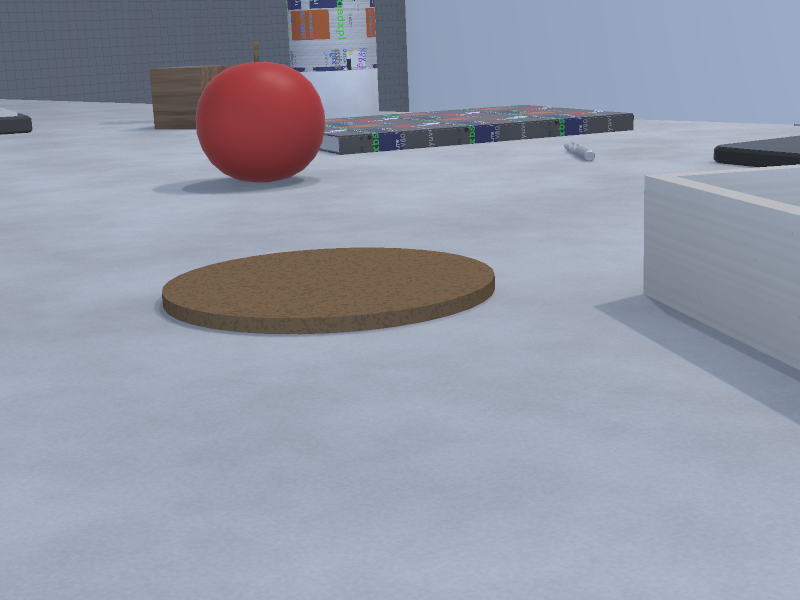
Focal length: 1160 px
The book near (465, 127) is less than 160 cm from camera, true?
yep
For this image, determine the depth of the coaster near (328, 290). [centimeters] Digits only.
30.7
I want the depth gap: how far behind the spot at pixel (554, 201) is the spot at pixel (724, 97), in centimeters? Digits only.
391.6
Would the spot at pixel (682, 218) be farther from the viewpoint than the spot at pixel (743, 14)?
nope
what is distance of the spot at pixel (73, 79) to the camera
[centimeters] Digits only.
425.3
